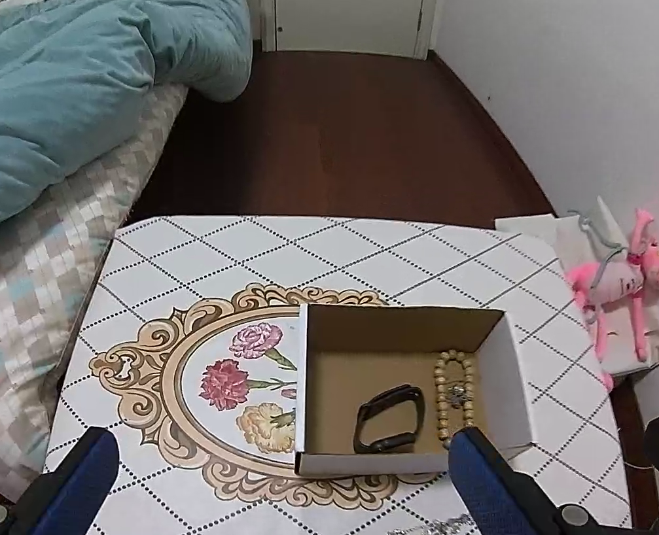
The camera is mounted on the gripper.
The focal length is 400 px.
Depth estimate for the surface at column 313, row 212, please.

1.160 meters

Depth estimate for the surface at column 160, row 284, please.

0.402 meters

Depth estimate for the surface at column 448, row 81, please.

1.915 meters

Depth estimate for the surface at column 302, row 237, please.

0.460 meters

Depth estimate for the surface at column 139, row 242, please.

0.438 meters

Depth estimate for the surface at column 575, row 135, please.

0.999 meters

